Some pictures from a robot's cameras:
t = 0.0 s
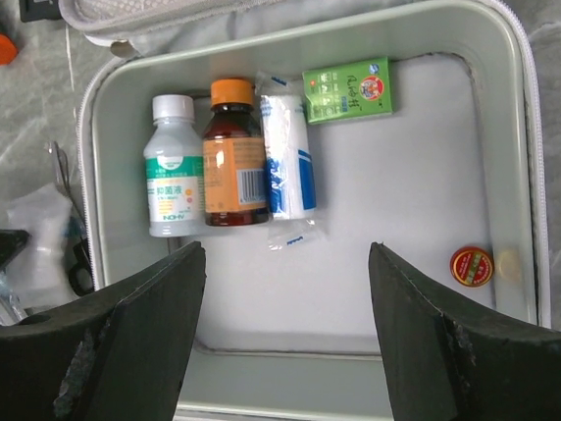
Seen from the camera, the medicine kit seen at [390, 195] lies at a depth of 26.2 centimetres.
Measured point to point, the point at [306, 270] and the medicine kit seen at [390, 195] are 8.2 centimetres apart.
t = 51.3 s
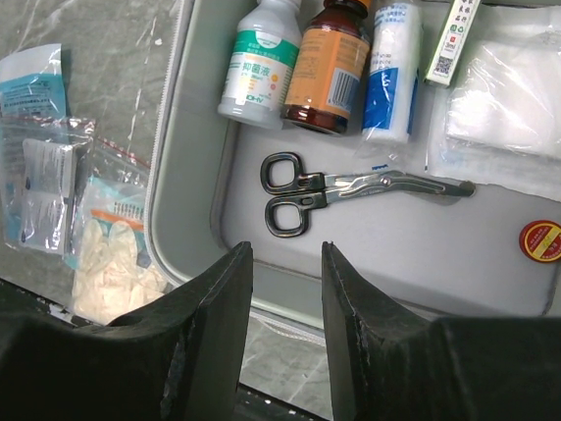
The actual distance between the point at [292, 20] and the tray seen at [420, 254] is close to 17.7 centimetres.
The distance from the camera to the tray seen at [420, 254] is 25.4 centimetres.
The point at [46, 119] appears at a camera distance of 37.1 centimetres.
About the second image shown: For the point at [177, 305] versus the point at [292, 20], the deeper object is the point at [292, 20].
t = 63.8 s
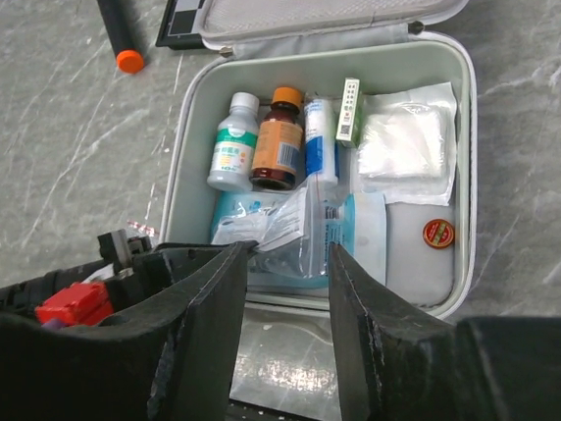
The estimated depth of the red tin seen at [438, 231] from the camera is 32.2 centimetres.
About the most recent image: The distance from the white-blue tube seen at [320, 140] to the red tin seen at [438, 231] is 13.3 centimetres.
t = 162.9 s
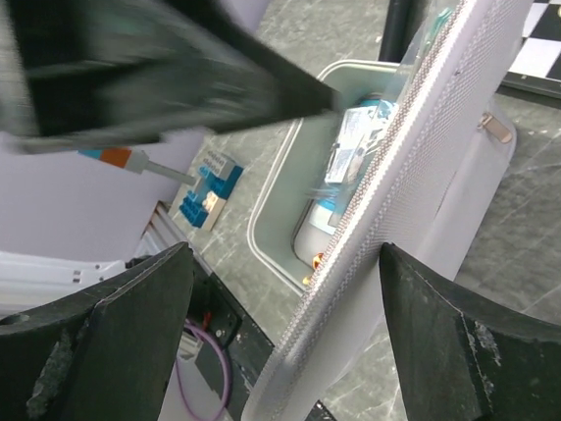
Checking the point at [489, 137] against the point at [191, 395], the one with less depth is the point at [489, 137].
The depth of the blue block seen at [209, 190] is 68.5 centimetres.
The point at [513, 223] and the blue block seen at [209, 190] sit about 48.3 centimetres from each other.
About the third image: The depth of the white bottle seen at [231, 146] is 37.9 centimetres.
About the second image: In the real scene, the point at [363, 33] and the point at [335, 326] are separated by 20.2 centimetres, point to point.
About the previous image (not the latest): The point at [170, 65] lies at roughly 50.9 centimetres from the camera.
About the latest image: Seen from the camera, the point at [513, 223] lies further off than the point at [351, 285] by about 21.2 centimetres.
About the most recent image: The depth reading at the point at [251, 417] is 13.4 centimetres.
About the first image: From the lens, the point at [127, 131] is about 26.9 centimetres away.
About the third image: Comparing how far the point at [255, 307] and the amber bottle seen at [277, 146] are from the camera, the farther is the amber bottle seen at [277, 146].
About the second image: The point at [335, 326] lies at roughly 9.3 centimetres from the camera.
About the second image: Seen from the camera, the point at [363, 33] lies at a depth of 23.5 centimetres.
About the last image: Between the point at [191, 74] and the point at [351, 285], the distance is 8.8 centimetres.
